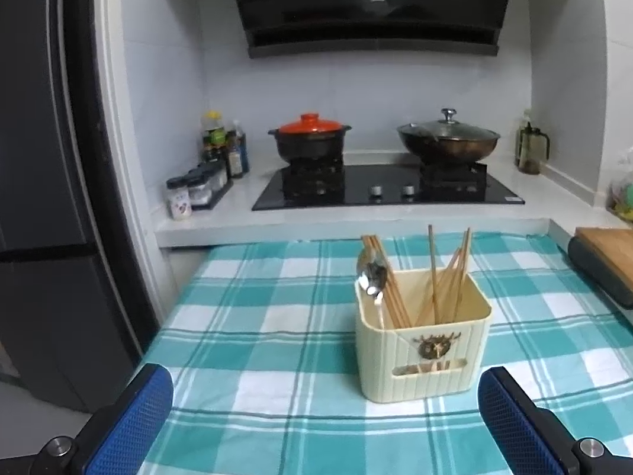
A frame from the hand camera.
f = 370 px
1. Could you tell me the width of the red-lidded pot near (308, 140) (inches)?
7.9 in
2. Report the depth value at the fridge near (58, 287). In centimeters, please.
92.1 cm
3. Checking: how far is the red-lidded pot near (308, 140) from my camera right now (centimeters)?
99.5 cm
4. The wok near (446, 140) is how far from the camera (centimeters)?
91.1 cm
